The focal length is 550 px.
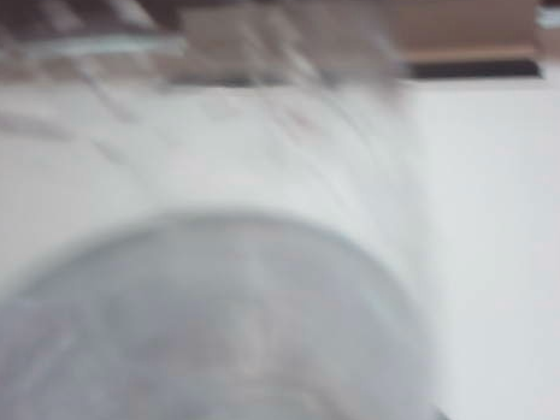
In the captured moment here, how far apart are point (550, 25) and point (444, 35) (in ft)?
0.387

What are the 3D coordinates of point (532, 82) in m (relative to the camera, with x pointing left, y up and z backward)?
(-0.204, 0.103, -0.448)

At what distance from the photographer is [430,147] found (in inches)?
14.93

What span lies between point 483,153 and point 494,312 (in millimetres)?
152

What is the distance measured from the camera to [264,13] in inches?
23.39

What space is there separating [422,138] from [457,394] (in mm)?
224

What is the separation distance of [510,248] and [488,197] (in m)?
0.049

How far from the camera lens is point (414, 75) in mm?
508

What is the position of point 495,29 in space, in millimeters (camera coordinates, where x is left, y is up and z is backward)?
(-203, 171, -524)

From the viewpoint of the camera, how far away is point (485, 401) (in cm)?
20.2

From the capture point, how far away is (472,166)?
34.8cm

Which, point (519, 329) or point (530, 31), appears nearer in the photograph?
point (519, 329)

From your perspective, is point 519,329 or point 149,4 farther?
point 149,4

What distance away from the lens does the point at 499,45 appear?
528 millimetres

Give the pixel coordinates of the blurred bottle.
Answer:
(204, 333)

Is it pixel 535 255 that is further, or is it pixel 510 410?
pixel 535 255

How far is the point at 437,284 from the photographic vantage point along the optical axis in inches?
10.22

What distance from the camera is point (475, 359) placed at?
0.718 feet
